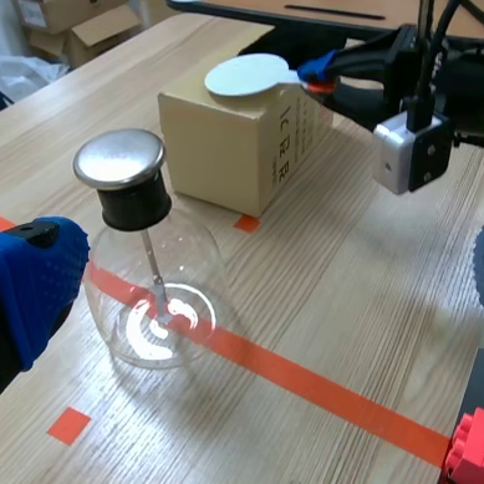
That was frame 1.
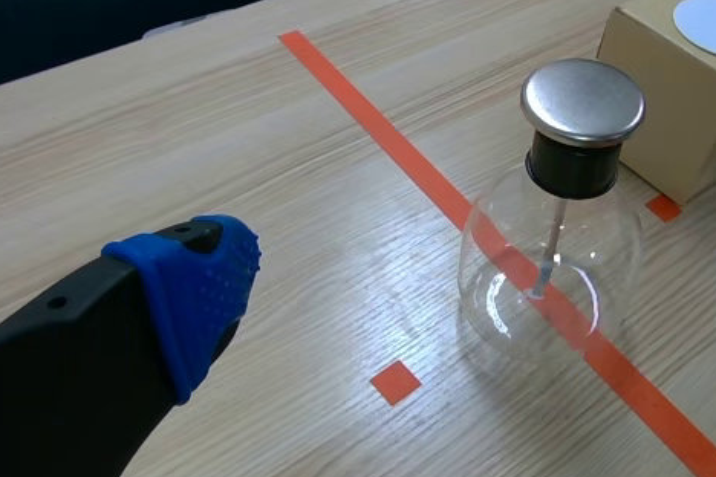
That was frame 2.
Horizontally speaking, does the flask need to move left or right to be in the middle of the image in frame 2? left
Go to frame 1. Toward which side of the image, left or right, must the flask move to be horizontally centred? right
